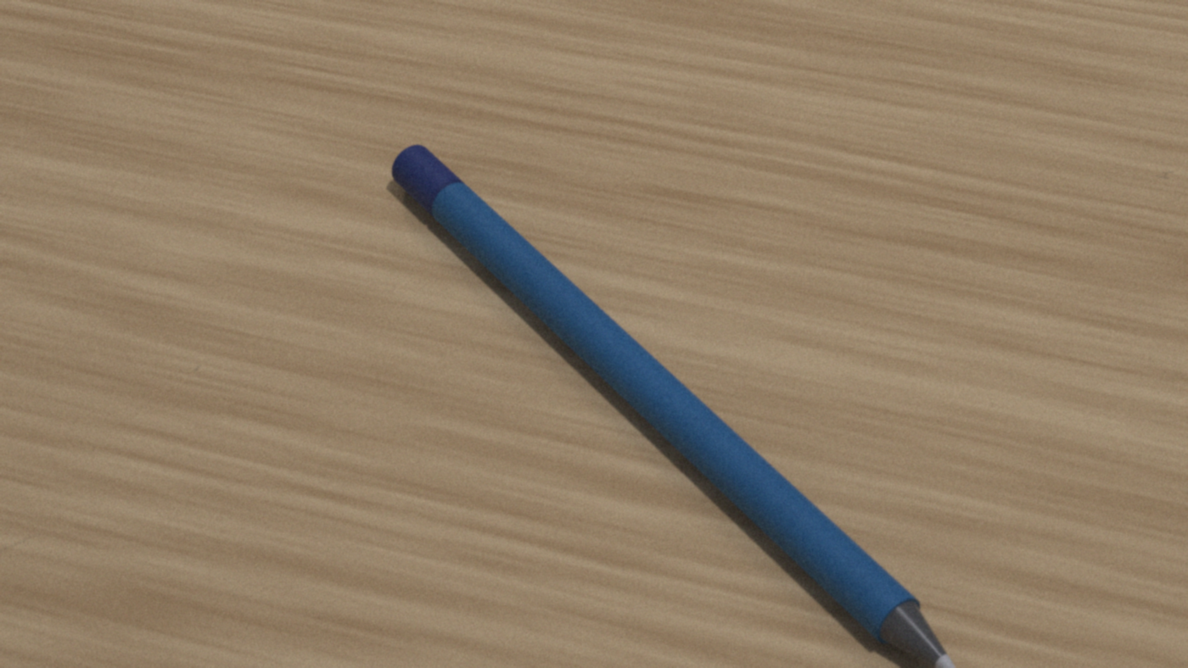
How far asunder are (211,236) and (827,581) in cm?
12.7

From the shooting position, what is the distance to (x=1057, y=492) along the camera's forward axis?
0.329m

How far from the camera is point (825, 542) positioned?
31.3cm

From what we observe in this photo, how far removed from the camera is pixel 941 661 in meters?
0.301

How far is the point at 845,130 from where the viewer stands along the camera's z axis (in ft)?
1.292

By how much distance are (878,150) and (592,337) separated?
7.4 cm

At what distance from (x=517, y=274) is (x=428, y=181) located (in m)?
0.028

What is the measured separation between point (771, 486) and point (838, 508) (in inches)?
0.52

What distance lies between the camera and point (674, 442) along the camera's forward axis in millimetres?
334

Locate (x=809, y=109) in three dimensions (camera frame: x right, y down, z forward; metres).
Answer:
(0.038, -0.040, 0.398)

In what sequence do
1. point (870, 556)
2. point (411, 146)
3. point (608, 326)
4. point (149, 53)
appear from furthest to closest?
point (149, 53), point (411, 146), point (608, 326), point (870, 556)

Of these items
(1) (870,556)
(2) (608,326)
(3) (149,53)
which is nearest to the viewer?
(1) (870,556)

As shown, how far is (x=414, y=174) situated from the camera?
377mm

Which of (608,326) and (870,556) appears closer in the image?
(870,556)

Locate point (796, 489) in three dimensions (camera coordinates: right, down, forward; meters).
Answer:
(0.029, 0.022, 0.322)

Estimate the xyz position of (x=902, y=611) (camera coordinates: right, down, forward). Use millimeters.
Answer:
(42, 38, 304)

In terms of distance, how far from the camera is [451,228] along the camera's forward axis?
370mm

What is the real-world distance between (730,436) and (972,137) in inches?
3.63

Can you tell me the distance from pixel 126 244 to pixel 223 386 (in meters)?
0.040

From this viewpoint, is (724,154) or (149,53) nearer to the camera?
(724,154)

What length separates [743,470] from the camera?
0.324 m

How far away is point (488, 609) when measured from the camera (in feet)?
1.036

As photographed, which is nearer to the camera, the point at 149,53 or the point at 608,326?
the point at 608,326
